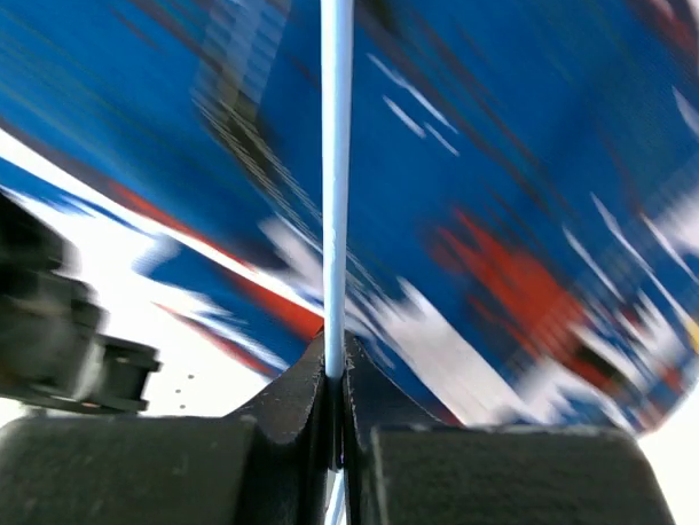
- The point at (21, 94) — depth? No need to be exact.
- ~5 in
- Could you tell me how far apart the point at (78, 391) and the point at (123, 383) really are? No need to be exact.
- ~9 in
- How much is the distance from the point at (331, 383) to the point at (21, 94)? No need to be exact.
- ~5 in
- Work out how far the point at (78, 391) is from the camera's viewpoint. No need to be exact.
- ~12 in
- Estimate depth: the point at (331, 383). No need to be exact.
- ~4 in
